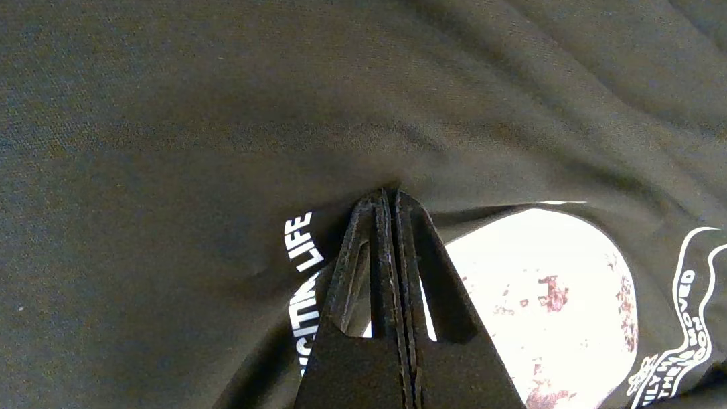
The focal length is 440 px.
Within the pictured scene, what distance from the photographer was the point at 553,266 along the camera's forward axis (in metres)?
0.15

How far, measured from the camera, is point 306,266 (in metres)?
0.11

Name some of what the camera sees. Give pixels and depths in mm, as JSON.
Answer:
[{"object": "garment", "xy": [189, 106], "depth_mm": 90}]

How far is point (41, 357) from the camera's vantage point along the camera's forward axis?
0.287ft

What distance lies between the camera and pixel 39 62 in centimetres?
7.6

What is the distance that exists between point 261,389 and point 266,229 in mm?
45

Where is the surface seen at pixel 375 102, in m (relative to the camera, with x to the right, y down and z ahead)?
(0.003, -0.025, 0.107)

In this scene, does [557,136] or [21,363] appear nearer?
[21,363]

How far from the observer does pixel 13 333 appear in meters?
0.08

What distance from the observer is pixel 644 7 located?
13.7cm

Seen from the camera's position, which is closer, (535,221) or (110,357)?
(110,357)

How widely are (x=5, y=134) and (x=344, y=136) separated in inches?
2.63

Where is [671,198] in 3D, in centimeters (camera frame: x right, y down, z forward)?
(12.1, -0.2, 17.4)

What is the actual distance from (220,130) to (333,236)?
0.04m

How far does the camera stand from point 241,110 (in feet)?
0.31

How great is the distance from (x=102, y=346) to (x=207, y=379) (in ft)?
0.08

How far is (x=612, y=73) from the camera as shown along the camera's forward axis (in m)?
0.14

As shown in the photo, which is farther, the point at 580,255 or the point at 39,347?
the point at 580,255
